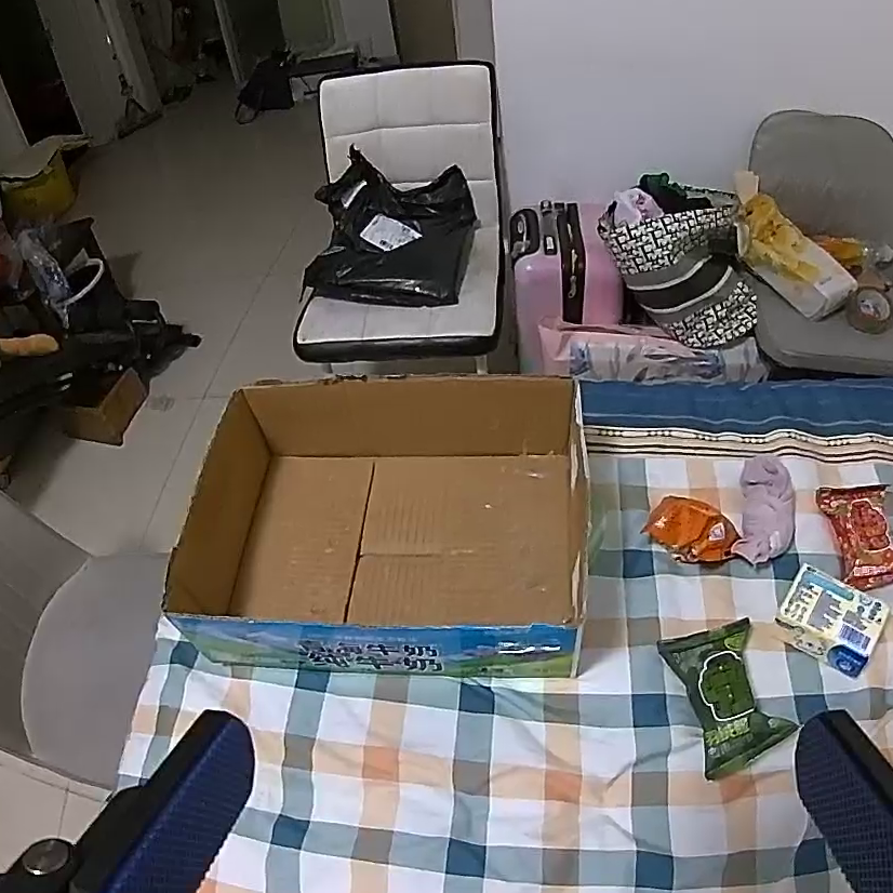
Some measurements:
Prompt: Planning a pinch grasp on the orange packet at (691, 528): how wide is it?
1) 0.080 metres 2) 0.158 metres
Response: 1

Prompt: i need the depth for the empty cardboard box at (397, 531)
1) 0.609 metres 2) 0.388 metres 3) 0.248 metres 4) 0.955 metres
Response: 1

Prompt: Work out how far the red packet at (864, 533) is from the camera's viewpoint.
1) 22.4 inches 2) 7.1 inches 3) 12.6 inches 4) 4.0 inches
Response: 1

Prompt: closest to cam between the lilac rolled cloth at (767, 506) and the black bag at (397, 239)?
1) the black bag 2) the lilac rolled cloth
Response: 2

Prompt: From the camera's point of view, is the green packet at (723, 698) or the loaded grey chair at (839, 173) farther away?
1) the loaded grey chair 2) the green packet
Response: 1

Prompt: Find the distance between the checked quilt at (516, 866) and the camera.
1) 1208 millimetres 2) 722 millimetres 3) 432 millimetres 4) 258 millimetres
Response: 3

